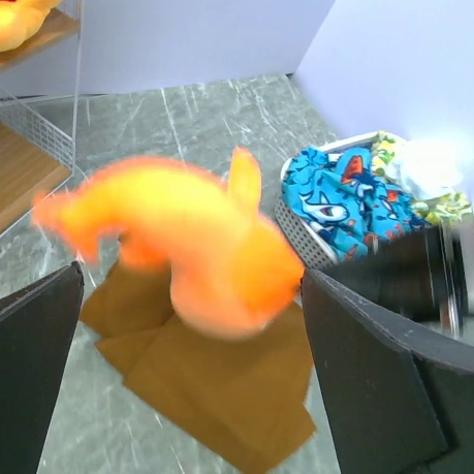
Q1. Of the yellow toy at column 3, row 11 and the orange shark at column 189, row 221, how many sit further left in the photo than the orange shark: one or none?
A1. One

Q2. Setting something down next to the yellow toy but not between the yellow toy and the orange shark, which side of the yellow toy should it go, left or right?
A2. Left

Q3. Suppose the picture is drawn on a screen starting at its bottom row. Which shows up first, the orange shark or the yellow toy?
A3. The orange shark

